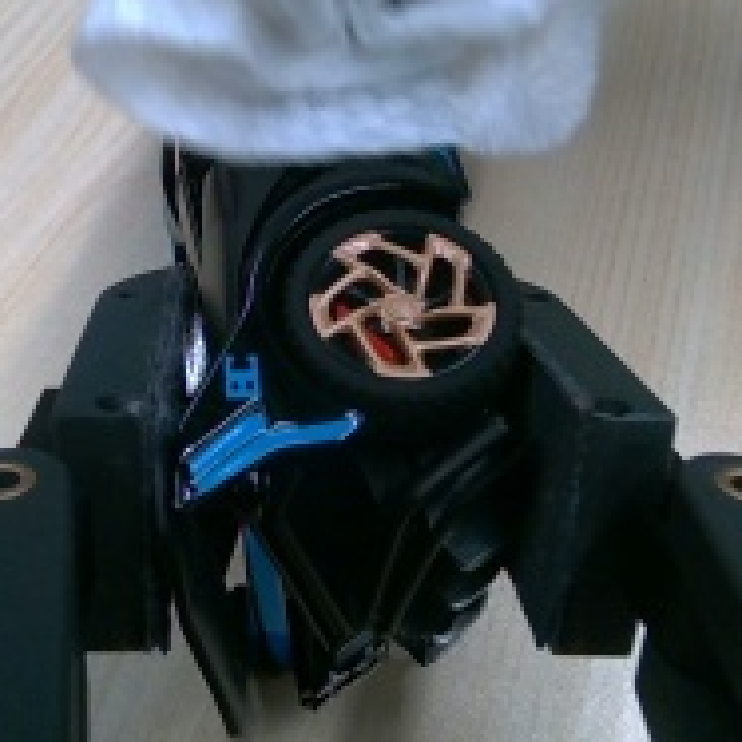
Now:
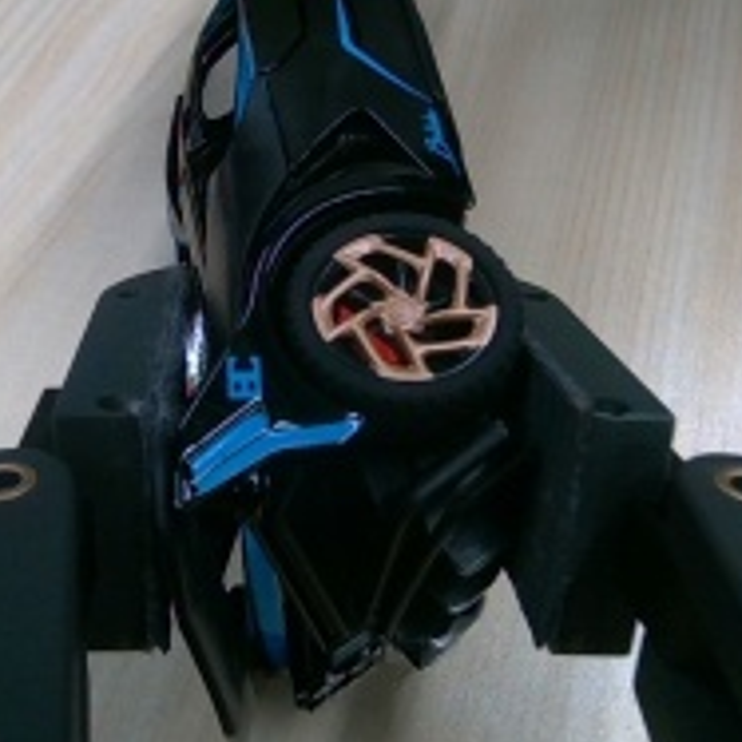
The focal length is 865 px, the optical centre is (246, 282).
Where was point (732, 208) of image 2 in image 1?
out of view
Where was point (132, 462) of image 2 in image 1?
on the gripper
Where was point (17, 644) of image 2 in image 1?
on the gripper
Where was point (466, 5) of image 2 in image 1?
hidden
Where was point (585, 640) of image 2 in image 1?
on the gripper
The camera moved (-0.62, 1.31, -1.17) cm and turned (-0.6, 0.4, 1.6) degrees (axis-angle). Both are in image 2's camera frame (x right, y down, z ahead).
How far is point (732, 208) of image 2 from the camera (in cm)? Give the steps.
In image 1: out of view, so can't triangulate
Depth: about 16.5 cm
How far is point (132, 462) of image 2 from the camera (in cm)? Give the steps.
In image 1: it moves with the camera, so can't triangulate
Depth: about 7.2 cm
